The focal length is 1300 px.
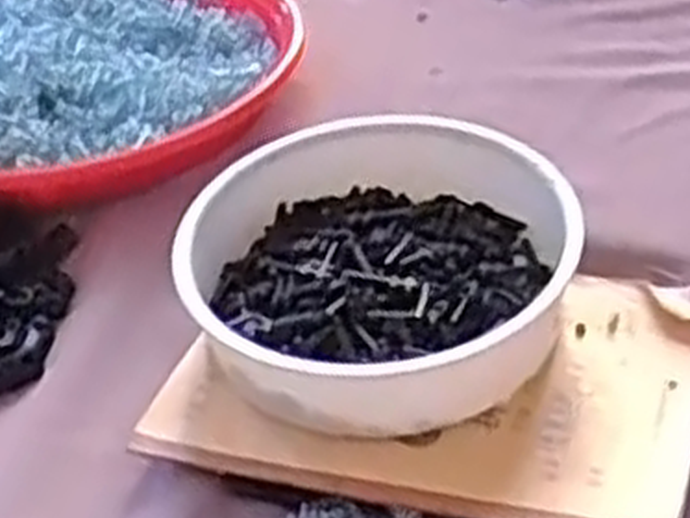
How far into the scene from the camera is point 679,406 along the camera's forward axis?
50.4cm

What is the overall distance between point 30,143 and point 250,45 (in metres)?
0.140

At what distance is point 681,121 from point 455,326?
213mm

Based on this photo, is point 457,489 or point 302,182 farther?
point 302,182

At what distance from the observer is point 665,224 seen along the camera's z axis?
589mm

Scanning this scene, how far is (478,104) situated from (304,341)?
9.30 inches

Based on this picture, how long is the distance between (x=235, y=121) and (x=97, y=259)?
9.9 centimetres

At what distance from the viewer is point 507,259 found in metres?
0.567

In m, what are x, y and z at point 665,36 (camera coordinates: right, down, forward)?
(0.184, -0.129, 0.743)

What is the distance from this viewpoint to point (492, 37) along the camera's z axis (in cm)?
74.9

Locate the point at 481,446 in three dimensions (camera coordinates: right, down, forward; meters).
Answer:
(0.052, 0.071, 0.496)

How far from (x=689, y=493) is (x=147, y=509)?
0.199 meters

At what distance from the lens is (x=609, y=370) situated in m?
0.527

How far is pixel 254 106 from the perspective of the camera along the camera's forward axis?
0.660 m

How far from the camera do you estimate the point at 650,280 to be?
565 mm

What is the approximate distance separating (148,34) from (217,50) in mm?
43

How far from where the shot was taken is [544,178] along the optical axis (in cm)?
56.0

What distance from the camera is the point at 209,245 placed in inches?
23.33

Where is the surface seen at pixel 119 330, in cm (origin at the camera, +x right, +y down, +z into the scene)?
(-9.9, 3.1, 57.4)

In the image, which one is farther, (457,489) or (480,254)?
(480,254)
